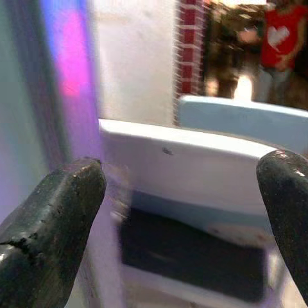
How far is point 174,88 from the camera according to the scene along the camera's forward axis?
2.823ft

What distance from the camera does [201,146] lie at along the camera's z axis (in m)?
0.290

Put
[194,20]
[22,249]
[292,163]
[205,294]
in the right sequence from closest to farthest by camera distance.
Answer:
[22,249] → [292,163] → [205,294] → [194,20]

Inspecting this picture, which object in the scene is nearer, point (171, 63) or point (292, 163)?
point (292, 163)

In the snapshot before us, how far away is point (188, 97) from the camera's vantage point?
0.728 m

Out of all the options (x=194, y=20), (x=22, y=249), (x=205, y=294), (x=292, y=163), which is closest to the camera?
(x=22, y=249)

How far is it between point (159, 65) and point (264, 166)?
2.617 feet

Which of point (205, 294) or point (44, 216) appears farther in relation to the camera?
point (205, 294)

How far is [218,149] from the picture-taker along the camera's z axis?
284mm

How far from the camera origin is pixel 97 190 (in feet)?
0.312

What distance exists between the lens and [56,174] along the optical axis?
0.078 metres

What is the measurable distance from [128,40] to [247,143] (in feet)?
2.185

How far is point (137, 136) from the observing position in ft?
1.026

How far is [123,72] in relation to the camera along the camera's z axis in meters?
0.875

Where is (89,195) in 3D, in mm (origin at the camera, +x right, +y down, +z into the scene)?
(-22, 14, 89)

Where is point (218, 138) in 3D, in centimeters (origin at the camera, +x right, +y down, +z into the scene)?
(7.4, -1.8, 29.4)

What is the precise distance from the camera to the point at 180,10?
0.723 metres

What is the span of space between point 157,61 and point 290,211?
821 mm

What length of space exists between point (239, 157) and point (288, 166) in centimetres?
20.6

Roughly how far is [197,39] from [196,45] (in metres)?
0.016

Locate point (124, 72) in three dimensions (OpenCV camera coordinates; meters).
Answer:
(-0.100, -0.277, 0.876)

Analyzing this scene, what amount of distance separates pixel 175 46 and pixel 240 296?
68.0 centimetres

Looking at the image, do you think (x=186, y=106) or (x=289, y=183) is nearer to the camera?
(x=289, y=183)
